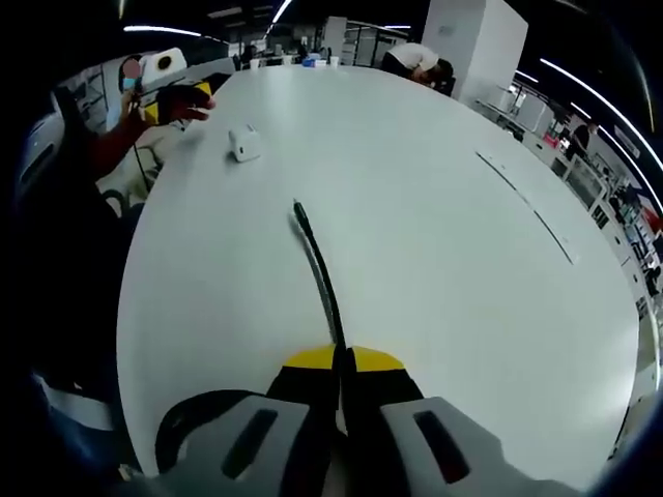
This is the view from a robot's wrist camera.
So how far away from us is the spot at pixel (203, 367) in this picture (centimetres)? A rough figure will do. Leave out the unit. 11
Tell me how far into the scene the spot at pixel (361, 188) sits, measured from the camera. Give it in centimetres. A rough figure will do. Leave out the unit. 23
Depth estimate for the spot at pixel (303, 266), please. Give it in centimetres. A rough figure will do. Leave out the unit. 16
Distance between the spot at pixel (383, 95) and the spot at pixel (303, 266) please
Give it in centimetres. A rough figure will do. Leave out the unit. 67
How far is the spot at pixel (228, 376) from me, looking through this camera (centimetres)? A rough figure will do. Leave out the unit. 11
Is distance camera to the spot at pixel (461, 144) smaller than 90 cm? Yes
